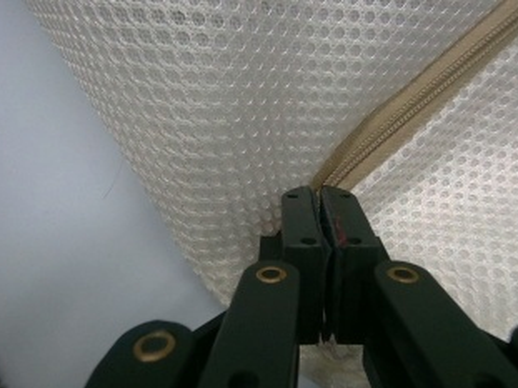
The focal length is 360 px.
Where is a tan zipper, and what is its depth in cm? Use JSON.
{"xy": [388, 127], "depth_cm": 9.7}
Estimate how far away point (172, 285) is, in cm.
11.3
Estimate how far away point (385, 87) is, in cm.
9.4
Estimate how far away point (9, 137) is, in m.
0.13
